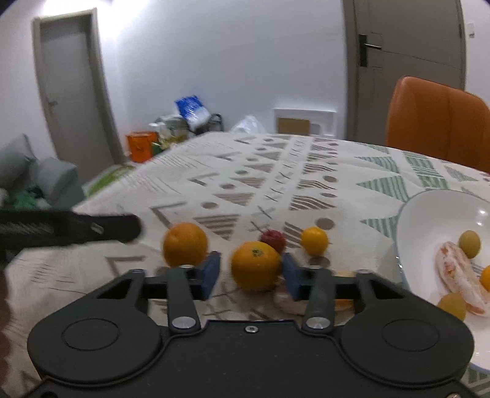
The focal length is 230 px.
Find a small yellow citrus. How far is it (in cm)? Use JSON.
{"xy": [315, 242], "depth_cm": 18.5}
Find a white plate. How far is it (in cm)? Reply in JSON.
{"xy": [434, 217], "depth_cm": 17.4}
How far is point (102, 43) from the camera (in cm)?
167.2
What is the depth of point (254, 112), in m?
1.70
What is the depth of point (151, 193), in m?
0.30
